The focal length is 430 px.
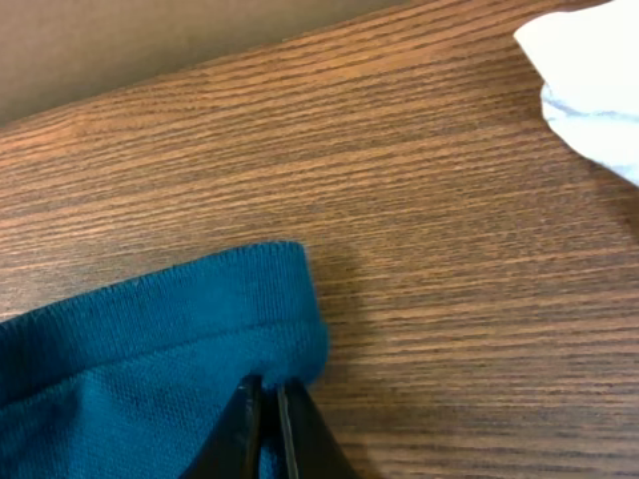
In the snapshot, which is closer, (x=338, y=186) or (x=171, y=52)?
(x=338, y=186)

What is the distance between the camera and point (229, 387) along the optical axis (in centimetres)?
9.9

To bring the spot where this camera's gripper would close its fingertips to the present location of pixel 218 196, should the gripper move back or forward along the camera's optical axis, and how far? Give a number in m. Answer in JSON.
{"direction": "forward", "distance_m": 0.028}

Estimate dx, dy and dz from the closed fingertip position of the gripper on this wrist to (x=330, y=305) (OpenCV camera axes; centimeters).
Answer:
(1.2, -1.9, 1.2)

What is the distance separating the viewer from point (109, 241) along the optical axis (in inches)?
4.85

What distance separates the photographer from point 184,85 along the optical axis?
0.139 m

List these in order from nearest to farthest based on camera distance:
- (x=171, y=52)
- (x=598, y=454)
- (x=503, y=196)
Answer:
(x=598, y=454)
(x=503, y=196)
(x=171, y=52)

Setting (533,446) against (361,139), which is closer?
(533,446)

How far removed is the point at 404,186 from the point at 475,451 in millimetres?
62

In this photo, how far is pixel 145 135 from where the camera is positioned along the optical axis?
0.135 meters

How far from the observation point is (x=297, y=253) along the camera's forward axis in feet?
0.340

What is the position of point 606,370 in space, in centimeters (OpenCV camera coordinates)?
(5.8, 2.7, 9.3)

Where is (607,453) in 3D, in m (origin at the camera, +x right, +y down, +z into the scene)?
(0.055, 0.041, 0.088)

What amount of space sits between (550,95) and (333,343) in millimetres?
77

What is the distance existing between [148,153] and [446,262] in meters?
0.094

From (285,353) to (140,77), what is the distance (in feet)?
0.359

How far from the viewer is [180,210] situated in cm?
12.3

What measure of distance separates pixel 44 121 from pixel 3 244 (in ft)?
0.153

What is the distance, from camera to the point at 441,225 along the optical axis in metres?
0.109

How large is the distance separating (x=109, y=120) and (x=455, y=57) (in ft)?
0.362

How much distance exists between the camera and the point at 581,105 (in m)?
0.102

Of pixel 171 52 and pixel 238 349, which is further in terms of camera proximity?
pixel 171 52

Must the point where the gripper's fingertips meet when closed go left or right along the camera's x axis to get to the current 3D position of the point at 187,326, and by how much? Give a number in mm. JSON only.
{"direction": "left", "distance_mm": 23}

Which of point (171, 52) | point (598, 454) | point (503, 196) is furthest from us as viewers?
point (171, 52)

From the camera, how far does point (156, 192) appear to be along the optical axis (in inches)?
4.97

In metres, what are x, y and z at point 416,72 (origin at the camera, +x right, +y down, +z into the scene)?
(0.027, -0.047, 0.125)

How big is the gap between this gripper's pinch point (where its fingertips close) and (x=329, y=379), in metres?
0.013
